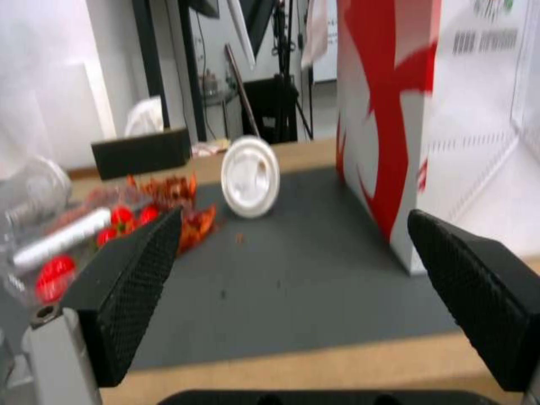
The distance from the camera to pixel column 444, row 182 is 24.7 cm.
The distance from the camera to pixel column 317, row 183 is 51.2 cm.
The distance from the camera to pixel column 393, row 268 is 29.1 cm.
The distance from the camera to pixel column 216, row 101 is 187.3 cm.
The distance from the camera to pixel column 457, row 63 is 22.2 cm.
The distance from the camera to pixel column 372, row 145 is 32.4 cm.
